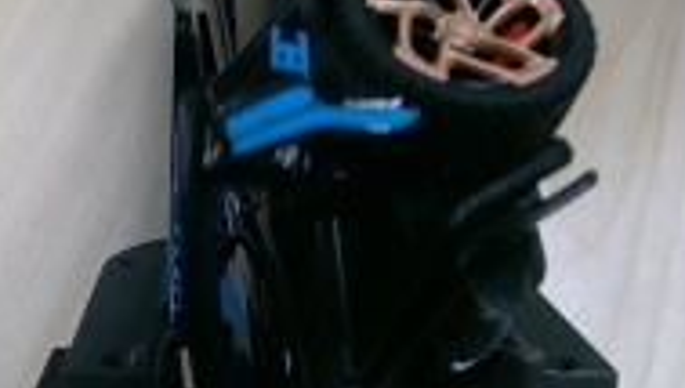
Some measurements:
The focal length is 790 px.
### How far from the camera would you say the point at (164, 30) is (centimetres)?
Around 16.1 cm

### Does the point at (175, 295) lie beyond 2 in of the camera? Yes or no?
Yes

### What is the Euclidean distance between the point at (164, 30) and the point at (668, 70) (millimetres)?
Around 102 mm

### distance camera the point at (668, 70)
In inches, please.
Around 6.7 in

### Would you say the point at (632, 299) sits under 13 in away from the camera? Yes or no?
Yes

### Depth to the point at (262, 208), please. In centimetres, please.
Around 7.4 cm

